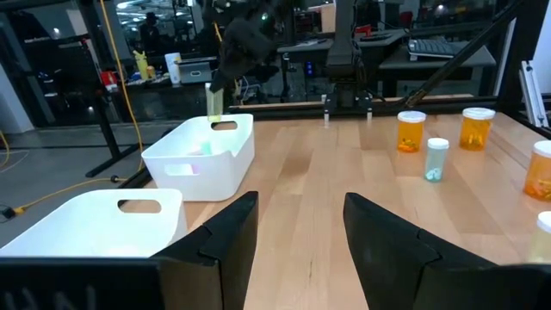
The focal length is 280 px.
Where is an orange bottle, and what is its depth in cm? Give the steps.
Location: (536, 169)
Opposite edges: (537, 142), (537, 198)
Span in the image = 198 − 142 = 56 px
Physical span ≈ 7.3 cm
Depth = focal length × physical span / span in the image = 280 × 7.3 / 56 = 36.5 cm
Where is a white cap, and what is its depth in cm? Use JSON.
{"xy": [477, 113], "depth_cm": 48.2}
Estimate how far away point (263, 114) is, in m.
0.796
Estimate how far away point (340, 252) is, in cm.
31.5
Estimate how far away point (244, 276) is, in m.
0.082
